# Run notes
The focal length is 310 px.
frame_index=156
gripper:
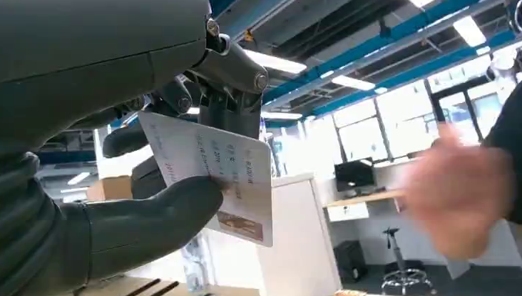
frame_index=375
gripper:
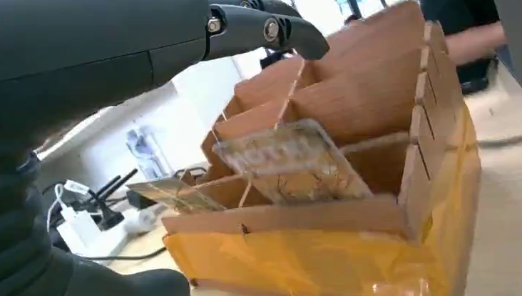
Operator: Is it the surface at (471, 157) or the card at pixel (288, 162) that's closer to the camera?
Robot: the card at pixel (288, 162)
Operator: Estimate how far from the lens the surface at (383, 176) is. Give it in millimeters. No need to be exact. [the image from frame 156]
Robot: around 2450 millimetres
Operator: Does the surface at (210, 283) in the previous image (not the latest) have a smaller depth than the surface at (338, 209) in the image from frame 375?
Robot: no
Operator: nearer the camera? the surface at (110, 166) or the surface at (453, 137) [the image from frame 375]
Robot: the surface at (453, 137)
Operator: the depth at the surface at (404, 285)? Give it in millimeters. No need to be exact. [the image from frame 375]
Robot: around 133 millimetres
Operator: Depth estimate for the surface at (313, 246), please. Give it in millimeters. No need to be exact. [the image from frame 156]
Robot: around 578 millimetres
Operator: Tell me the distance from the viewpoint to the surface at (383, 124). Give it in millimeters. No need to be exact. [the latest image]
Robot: around 208 millimetres
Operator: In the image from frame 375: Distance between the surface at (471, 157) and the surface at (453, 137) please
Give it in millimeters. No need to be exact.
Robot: around 41 millimetres
